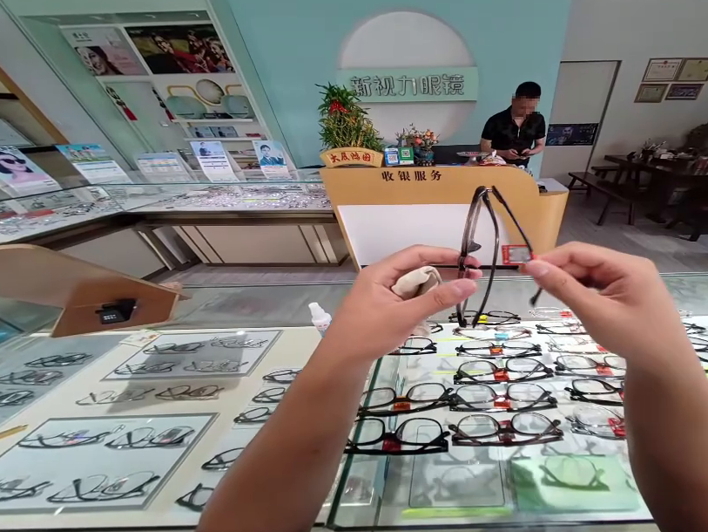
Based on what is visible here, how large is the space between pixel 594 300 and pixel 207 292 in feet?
4.206

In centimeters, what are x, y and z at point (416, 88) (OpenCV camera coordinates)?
(48.0, -191.8, 217.0)

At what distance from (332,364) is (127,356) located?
1.016 meters

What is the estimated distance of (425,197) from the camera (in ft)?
5.115

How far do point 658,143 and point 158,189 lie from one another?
5009 millimetres

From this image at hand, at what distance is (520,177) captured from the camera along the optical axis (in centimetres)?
131.1

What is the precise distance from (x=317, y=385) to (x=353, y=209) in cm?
160.4

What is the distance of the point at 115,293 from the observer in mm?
853

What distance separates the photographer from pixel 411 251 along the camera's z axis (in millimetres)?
216

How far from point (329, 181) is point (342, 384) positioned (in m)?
1.679

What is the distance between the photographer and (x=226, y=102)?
2746mm

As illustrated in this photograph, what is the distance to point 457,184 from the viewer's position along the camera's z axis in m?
1.427

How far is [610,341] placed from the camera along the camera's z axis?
0.460 feet

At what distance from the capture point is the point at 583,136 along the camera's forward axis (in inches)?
119.11

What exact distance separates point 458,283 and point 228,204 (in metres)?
2.415

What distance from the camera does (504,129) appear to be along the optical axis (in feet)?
5.632

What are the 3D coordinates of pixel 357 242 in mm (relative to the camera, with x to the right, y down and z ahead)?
(30, -203, 1904)

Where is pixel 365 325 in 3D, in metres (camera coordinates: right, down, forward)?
(0.009, 0.055, 0.206)
